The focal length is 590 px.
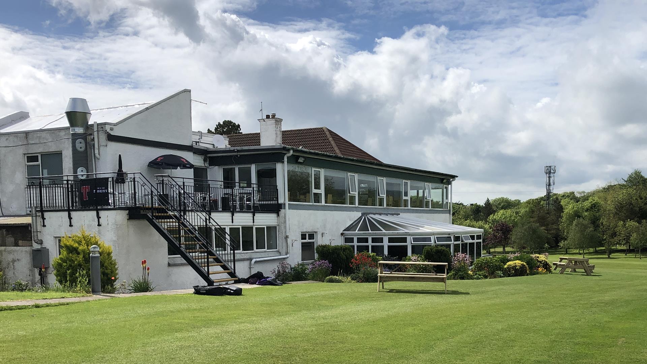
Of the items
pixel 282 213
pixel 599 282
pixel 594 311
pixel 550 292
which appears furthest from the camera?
pixel 282 213

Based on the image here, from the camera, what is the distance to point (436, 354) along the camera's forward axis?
7.32 metres

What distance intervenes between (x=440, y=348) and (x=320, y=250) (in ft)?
47.9

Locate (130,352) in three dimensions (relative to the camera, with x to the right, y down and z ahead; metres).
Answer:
(-2.29, 2.03, 7.01)

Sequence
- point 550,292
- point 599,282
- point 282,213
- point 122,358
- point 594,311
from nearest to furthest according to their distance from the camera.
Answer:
point 122,358
point 594,311
point 550,292
point 599,282
point 282,213

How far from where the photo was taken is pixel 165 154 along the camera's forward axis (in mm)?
21000

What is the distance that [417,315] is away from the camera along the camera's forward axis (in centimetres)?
1035

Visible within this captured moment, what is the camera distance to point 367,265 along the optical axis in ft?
69.4

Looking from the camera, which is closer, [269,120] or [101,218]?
[101,218]

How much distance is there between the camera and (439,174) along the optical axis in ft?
114

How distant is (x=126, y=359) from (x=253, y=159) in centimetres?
1608

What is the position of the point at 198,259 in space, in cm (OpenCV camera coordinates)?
(-344, 213, 1623)

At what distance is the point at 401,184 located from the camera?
31328 mm

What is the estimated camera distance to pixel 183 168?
20.5 metres

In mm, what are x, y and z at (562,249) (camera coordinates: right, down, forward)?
(29053, 8210, 71688)

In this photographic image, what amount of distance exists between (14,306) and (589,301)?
11686mm

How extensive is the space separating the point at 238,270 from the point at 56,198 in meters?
6.26

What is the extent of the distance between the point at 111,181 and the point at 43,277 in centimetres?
335

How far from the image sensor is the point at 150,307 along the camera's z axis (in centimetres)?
1094

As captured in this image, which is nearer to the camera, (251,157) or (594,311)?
(594,311)

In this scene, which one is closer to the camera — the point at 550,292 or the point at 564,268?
the point at 550,292

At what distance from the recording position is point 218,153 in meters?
22.9

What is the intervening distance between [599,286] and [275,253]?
11.0 m
